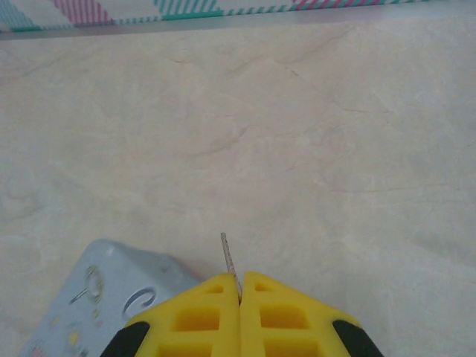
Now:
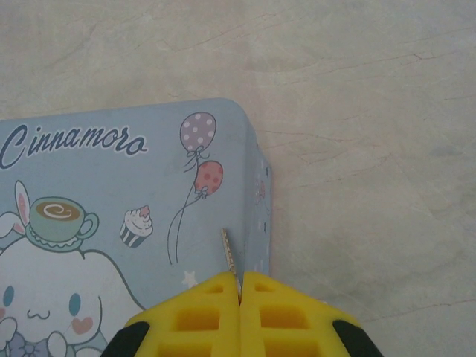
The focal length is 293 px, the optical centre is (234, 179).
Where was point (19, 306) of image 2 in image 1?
out of view
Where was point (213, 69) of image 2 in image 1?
[374, 228]
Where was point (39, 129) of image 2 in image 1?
hidden
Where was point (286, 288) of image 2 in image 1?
on the gripper
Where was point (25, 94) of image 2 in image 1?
[164, 177]
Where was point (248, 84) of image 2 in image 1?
[415, 262]
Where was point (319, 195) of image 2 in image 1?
out of view
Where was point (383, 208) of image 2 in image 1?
out of view
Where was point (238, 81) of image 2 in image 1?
[402, 253]
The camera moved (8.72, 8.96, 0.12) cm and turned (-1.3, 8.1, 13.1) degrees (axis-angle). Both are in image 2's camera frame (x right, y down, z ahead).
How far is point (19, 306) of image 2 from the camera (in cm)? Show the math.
In image 1: out of view, so can't triangulate
Depth ≈ 11.9 cm
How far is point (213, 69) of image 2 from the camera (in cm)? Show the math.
In image 1: (374, 228)
Lens distortion: small
Without the rotation = (374, 228) rotated by (1.3, -8.1, -13.1) degrees = (332, 192)
Parallax in y = 192 - 69 = 123 px
Pixels from centre = 192 - 179 = 13 px
Depth = (focal length * move down - pixels from centre * move ahead) / parallax = (293 * 8.96 - 13 * 0.12) / 123 = (2625.28 - 1.56) / 123 = 2623.72 / 123 = 21.3 cm
